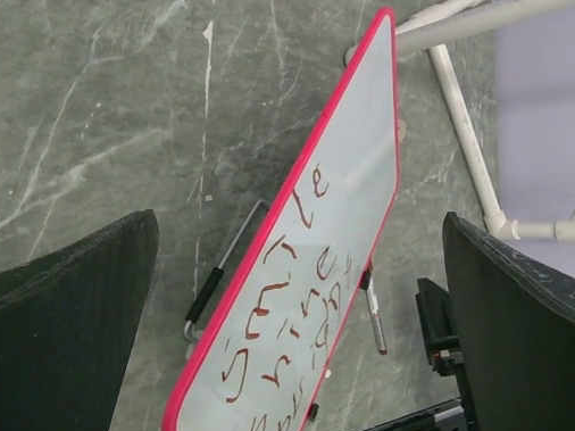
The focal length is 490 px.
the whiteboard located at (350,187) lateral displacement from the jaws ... 32 mm to the right
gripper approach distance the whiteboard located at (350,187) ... 175 mm
